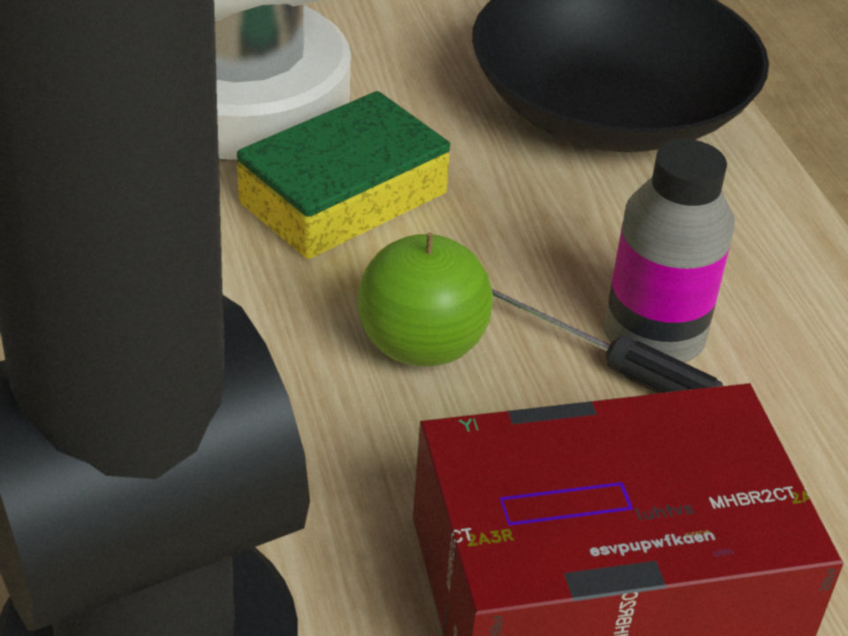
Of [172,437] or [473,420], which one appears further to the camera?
[473,420]

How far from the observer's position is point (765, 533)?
54.1 cm

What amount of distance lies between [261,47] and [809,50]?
142.5 cm

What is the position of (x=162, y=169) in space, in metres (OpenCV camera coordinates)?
(-0.062, -0.035, 0.360)

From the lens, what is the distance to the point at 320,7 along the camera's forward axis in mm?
903

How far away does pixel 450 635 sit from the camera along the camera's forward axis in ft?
1.82

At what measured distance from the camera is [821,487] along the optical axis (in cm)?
63.8

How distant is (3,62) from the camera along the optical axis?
1.090 feet

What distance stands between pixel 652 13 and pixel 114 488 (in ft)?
1.78

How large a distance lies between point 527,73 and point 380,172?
0.510 ft

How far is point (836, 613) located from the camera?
23.21 inches

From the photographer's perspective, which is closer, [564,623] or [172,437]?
[172,437]

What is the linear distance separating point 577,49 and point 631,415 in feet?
1.13

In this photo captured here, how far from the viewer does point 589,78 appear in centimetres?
85.4

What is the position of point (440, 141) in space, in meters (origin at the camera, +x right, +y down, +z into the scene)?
(0.008, -0.087, 0.752)

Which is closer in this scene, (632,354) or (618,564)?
(618,564)

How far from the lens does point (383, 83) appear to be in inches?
33.31
